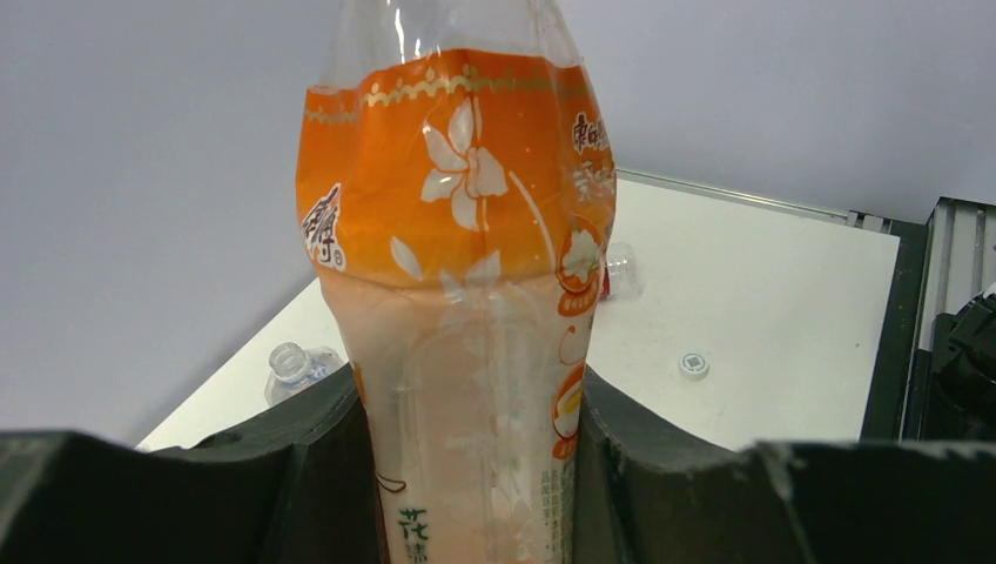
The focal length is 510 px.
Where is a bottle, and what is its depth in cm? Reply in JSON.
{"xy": [459, 235], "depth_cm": 6.6}
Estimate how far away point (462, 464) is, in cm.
8.2
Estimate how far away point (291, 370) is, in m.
0.41
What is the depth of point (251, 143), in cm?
62.8
